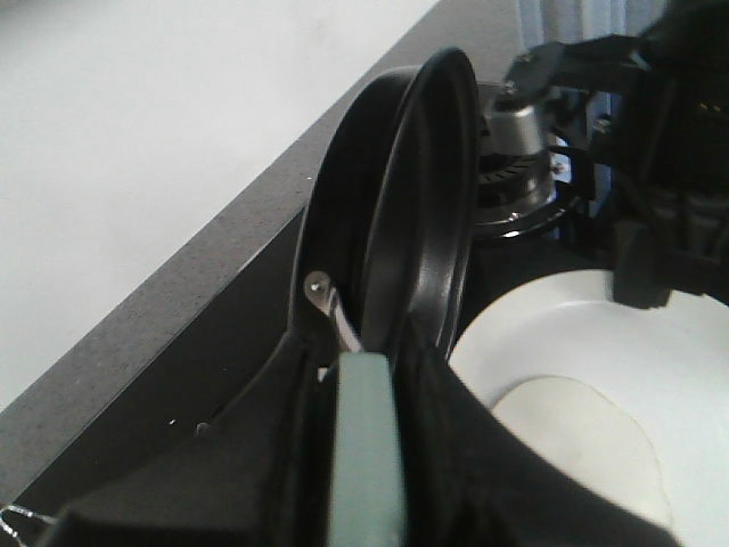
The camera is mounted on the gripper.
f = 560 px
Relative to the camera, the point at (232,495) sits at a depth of 62mm.
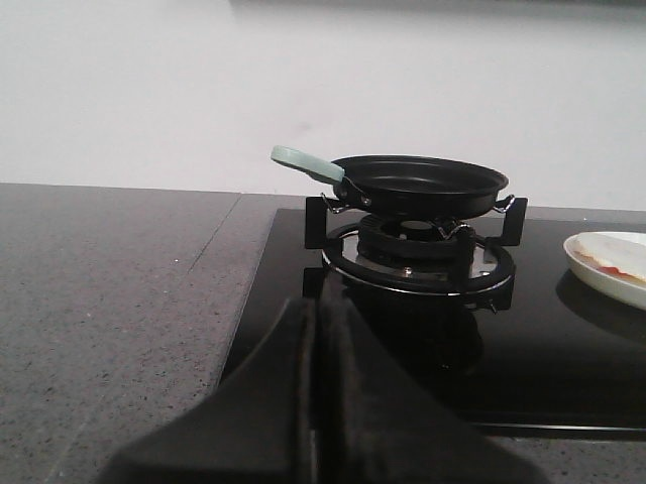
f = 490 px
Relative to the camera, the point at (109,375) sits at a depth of 288mm.
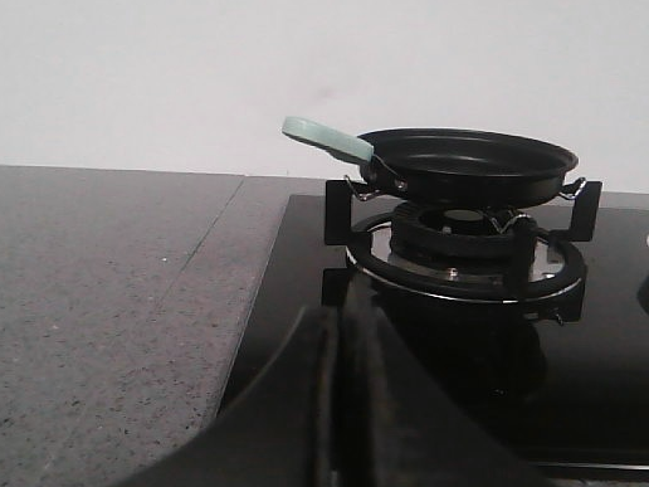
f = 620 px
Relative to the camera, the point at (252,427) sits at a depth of 76mm.
